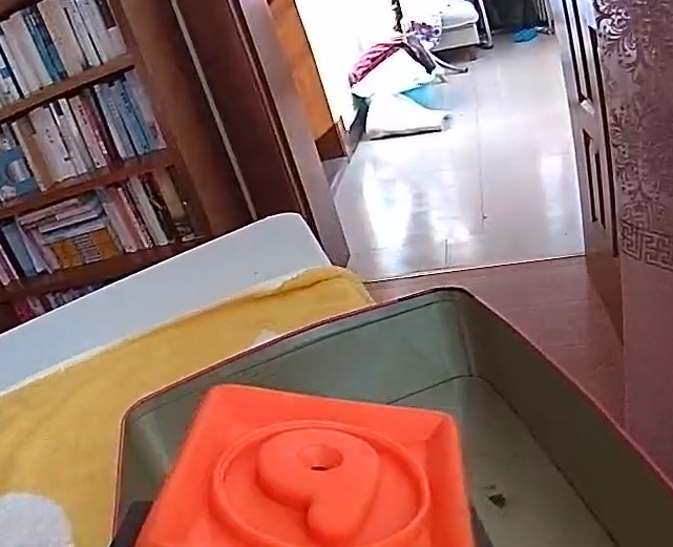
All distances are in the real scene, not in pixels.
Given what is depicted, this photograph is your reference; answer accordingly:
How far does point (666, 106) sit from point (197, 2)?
116.6 cm

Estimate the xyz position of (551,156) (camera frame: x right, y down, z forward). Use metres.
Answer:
(0.845, -0.471, 2.420)

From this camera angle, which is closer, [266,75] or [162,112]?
[162,112]

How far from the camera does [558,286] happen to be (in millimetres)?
1666

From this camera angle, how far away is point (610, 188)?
1217 mm

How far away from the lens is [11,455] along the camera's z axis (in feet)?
1.290

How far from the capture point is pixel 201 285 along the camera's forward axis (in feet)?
1.815

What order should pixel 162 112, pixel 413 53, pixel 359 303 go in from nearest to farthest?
1. pixel 359 303
2. pixel 162 112
3. pixel 413 53

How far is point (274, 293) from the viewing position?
478 millimetres

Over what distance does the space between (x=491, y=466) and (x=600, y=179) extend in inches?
46.43

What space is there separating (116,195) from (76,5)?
0.505 meters

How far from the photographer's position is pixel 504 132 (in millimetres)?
2777

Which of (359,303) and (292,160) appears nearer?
(359,303)

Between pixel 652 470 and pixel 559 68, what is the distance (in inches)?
147.61

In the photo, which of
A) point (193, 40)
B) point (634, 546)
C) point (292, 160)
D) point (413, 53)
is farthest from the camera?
point (413, 53)

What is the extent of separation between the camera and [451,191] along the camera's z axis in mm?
2382

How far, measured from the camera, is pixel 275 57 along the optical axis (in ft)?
5.486

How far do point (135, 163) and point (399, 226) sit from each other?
1.031m

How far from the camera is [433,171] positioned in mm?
2581

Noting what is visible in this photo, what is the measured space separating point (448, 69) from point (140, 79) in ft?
9.225

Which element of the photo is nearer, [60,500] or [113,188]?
[60,500]

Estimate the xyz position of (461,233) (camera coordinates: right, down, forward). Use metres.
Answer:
(0.404, -0.133, 2.068)

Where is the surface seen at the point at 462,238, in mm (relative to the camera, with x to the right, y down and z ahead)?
(401, -114, 2032)
